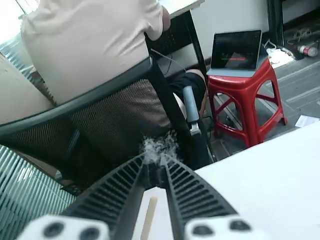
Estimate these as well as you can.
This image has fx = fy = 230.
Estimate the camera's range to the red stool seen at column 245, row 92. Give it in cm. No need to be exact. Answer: 93 cm
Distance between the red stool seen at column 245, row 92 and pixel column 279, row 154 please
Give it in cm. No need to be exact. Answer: 60 cm
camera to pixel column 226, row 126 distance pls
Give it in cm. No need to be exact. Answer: 121 cm
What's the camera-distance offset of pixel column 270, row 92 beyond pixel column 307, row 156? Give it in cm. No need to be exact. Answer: 102 cm
